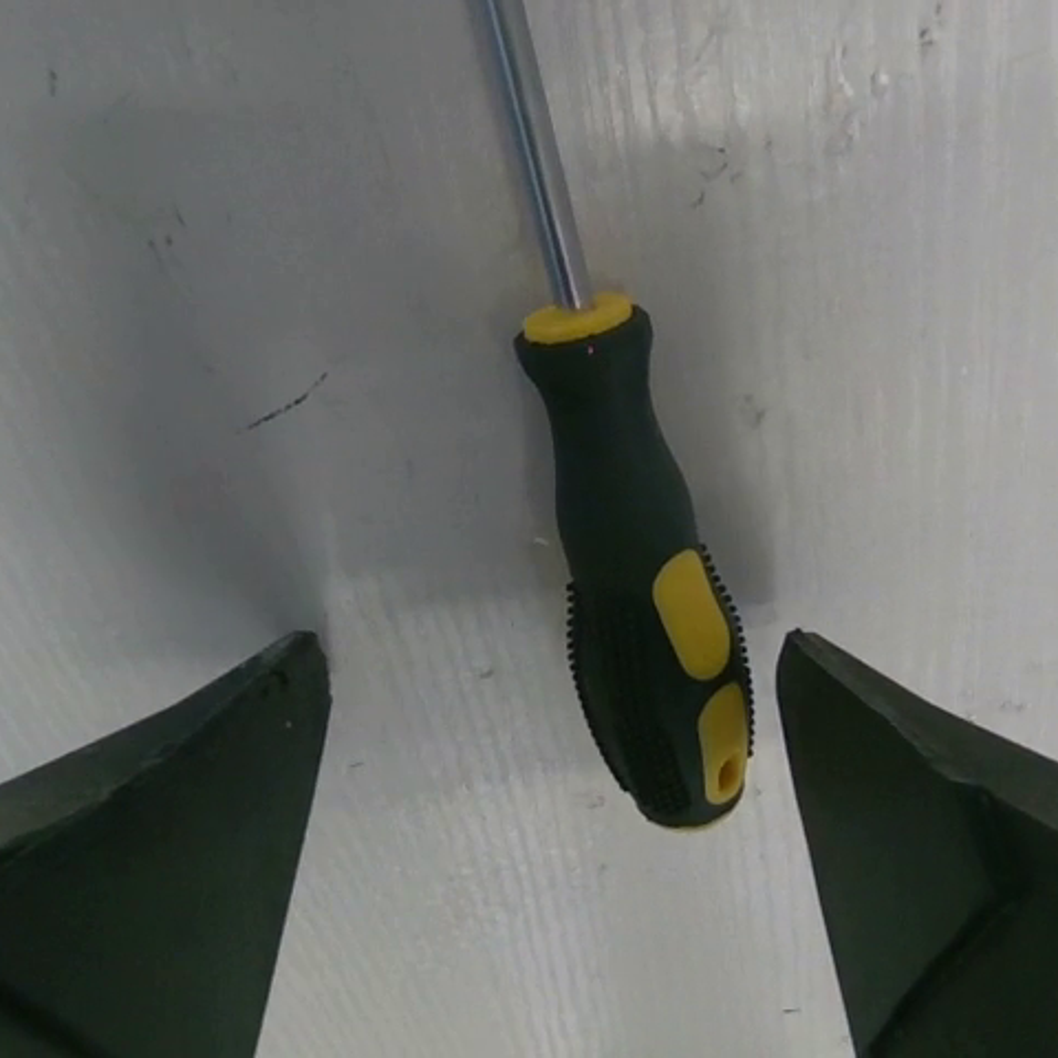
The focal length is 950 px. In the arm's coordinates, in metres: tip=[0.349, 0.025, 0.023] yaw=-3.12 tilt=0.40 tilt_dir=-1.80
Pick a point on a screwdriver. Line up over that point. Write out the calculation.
Screwdriver: pixel (655, 638)
Going straight down, the gripper lands at: (554, 651)
Gap right in the image ≈ 0.012 m
Gap up in the image ≈ 0.013 m
Image right, in the arm's axes = (cos(yaw), sin(yaw)) = (cos(-3.12), sin(-3.12)) = (-1.000, -0.022)
Image up, in the arm's axes = (-sin(yaw), cos(yaw)) = (0.022, -1.000)
Move = gap right × image right + gap up × image up = 0.012 × (-1.000, -0.022) + 0.013 × (0.022, -1.000) = (-0.012, -0.013) m
Target = tip + move = (0.349, 0.025) + (-0.012, -0.013) = (0.337, 0.012) m
Length of the move = √((-0.012)² + (-0.013)²) = 0.018 m
Lined up already (within 0.02 m)? 0.018 < 0.02, so yes
